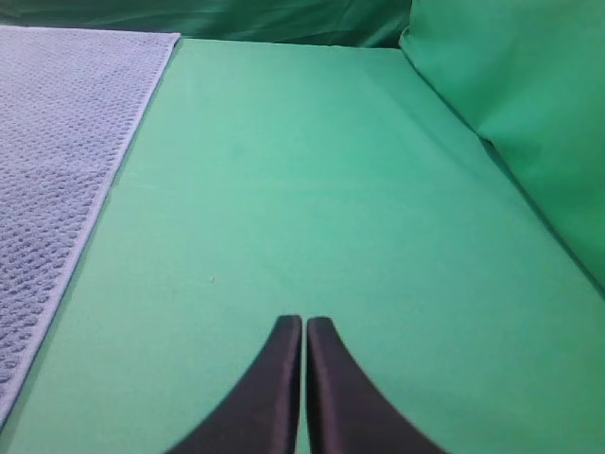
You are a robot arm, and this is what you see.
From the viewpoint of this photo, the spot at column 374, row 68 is 60.6 cm away.
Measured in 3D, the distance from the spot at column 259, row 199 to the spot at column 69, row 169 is 15.5 cm.
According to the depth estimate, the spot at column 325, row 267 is 31.8 cm from the camera.
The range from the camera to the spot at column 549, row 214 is 36.1 cm.
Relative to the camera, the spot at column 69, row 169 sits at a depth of 37.8 cm.
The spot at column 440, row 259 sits 33.1 cm from the camera.
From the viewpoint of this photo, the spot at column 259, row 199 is 37.3 cm away.
